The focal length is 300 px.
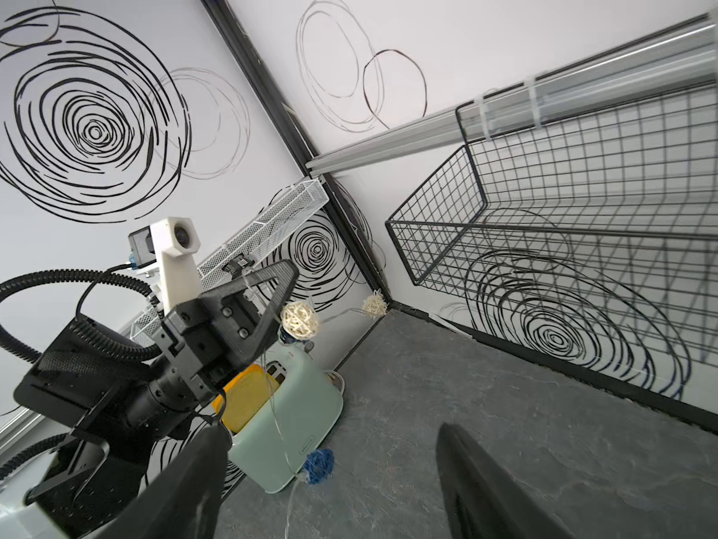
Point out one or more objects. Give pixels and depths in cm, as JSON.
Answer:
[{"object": "blue ball", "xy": [317, 463], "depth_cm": 57.1}, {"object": "cream ball", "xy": [302, 320], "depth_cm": 23.8}]

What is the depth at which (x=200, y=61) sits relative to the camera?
0.564 meters

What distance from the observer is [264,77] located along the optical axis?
0.619 metres

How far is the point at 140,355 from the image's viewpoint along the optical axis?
0.243 meters

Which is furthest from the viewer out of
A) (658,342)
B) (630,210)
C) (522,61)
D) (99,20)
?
(99,20)

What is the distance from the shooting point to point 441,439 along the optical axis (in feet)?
0.323

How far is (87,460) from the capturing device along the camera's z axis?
0.764 feet

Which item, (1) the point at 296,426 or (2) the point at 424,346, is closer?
(1) the point at 296,426

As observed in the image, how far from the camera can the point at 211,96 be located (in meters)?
0.584

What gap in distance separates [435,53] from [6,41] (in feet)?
2.103

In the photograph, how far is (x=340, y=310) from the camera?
2.734 ft

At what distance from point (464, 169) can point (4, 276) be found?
2.471ft

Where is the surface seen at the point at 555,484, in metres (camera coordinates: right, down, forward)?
(0.256, 0.264, 0.423)

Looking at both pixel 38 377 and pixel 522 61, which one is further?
pixel 522 61

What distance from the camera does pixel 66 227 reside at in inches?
18.79

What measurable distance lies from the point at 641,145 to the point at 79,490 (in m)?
0.552

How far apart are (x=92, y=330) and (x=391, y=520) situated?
48.1 cm

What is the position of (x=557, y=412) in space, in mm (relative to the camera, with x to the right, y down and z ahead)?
(296, 201, 485)
